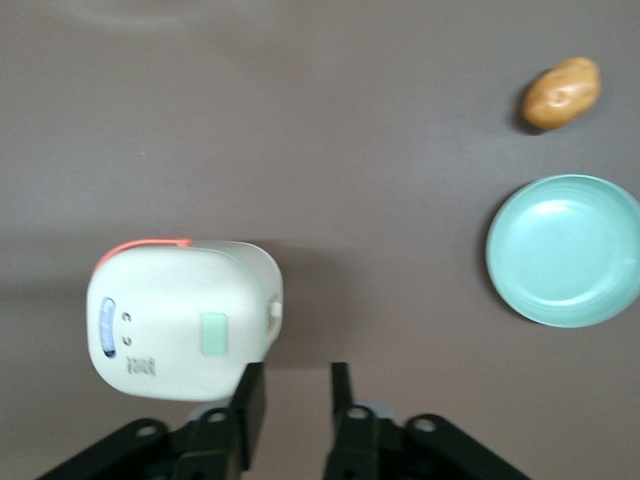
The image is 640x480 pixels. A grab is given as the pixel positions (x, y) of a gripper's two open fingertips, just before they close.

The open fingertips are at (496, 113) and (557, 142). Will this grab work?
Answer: No

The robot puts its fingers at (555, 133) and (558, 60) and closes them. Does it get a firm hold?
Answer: Yes

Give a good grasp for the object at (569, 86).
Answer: [[536, 71], [577, 126]]

